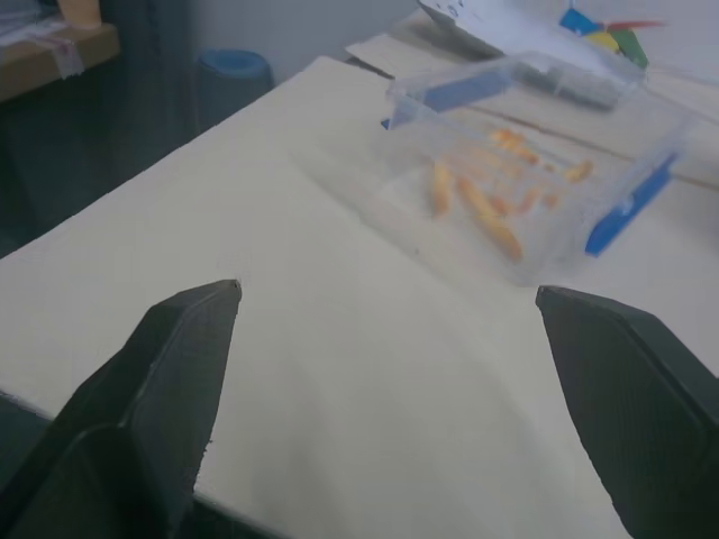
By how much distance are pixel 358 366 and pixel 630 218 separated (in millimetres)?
206

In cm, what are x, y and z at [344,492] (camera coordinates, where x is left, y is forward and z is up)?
(0.5, 13.6, -6.8)

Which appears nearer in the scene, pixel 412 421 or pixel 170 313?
pixel 170 313

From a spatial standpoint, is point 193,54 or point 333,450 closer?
point 333,450

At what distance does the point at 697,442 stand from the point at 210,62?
95.2 centimetres

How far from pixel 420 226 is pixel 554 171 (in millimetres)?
130

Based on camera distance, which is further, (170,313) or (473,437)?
(473,437)

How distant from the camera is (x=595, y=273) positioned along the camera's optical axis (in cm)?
23.2

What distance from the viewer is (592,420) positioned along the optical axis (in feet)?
0.26

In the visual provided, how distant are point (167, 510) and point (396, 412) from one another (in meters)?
0.11

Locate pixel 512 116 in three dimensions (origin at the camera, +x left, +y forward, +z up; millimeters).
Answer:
(-124, 358, 126)

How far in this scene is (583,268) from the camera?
0.762ft

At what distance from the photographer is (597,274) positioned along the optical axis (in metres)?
0.23

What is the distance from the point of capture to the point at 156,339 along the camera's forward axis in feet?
0.22

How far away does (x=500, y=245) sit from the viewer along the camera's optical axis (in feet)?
0.78

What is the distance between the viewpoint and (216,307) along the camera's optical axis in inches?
3.36

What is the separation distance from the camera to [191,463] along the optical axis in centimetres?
7.1
